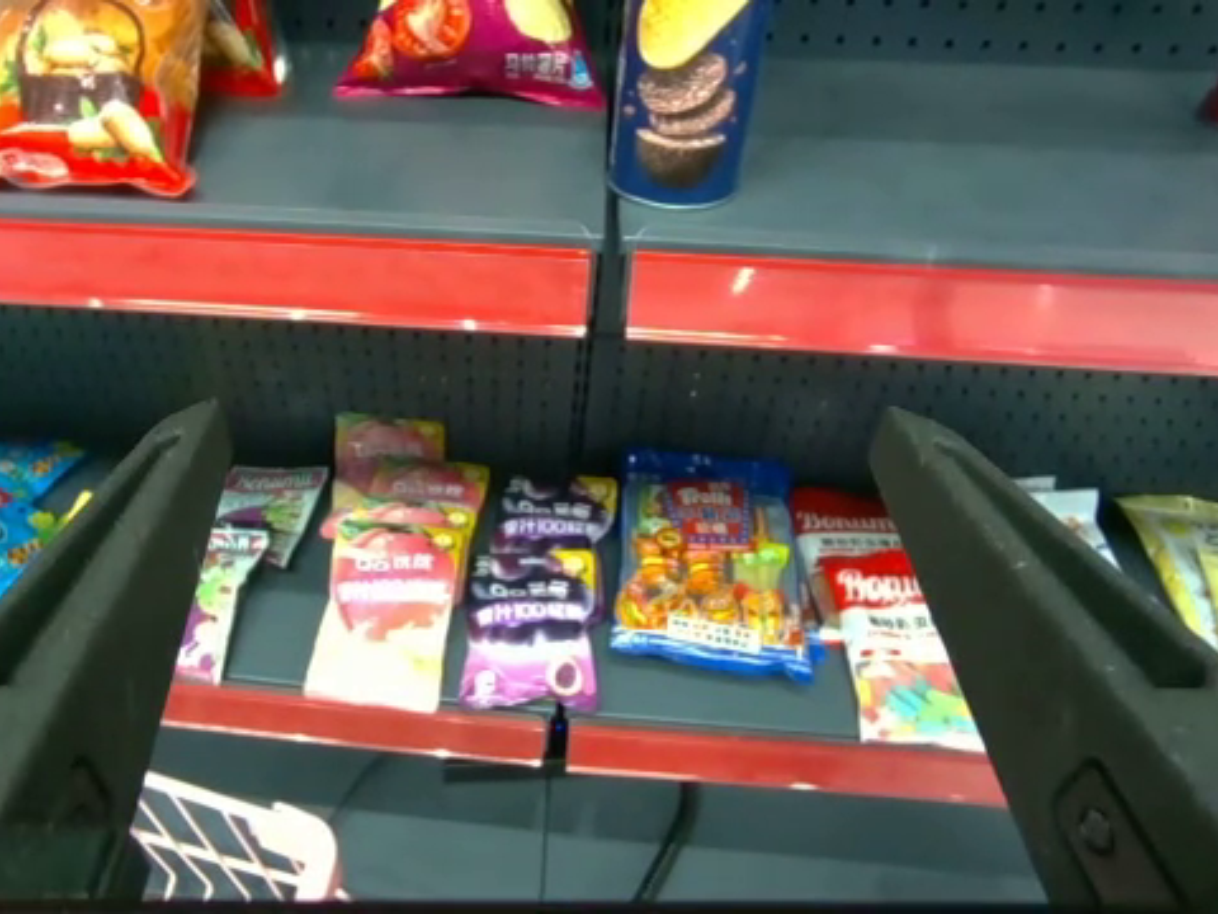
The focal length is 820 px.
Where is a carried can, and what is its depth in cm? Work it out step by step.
Position in the image: (694, 39)
Endpoints: (618, 92), (752, 107)
Apparent size = sqrt((752 - 618)^2 + (107 - 92)^2) = 135 px
Real size: about 6.2 cm
Depth = focal length * real size / apparent size = 820 * 6.2 / 135 = 37.7 cm
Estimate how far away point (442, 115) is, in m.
0.50
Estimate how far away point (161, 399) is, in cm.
84.2
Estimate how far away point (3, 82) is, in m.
0.41
